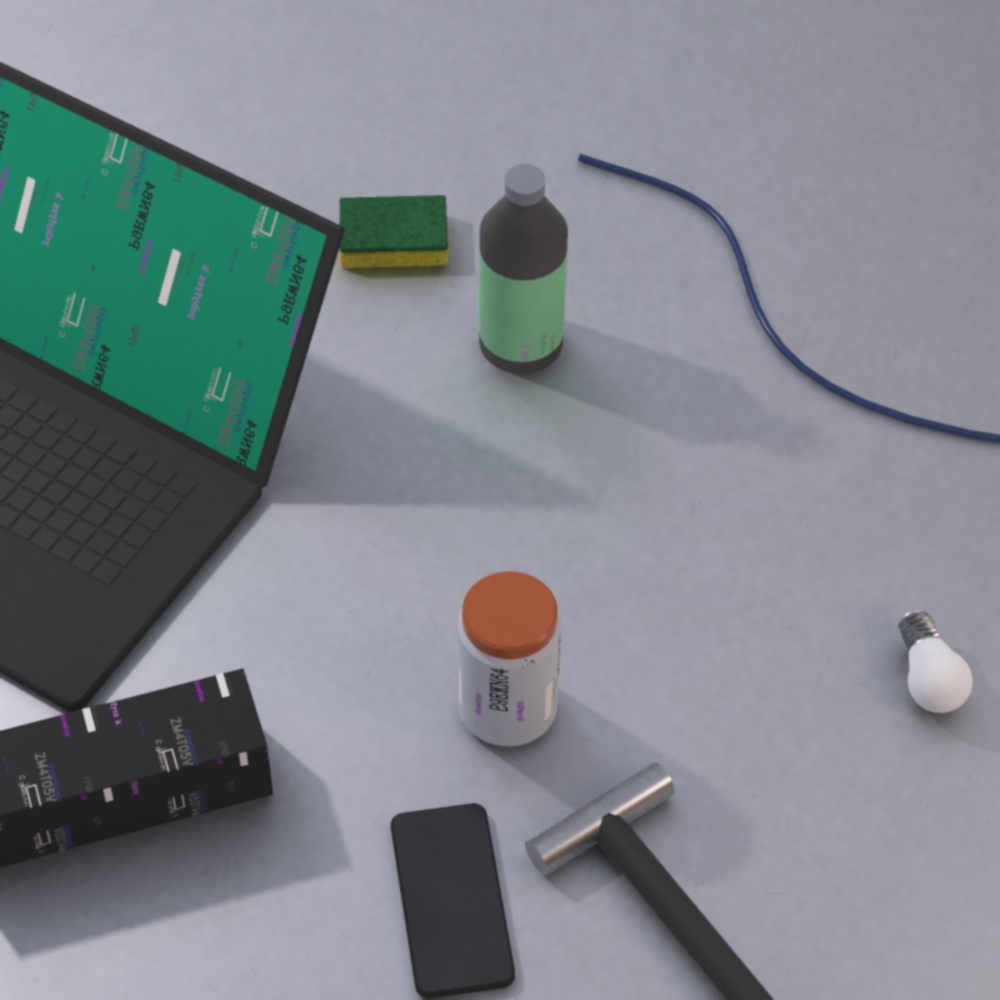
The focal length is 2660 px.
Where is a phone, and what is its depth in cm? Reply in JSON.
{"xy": [452, 901], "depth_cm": 181.7}
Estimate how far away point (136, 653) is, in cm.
194.2
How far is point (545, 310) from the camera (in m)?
2.045
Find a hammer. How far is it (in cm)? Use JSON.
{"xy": [646, 873], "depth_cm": 181.2}
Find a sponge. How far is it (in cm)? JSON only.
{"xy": [393, 231], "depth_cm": 215.3}
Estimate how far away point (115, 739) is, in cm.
182.0
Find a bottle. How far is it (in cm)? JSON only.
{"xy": [522, 276], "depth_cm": 200.5}
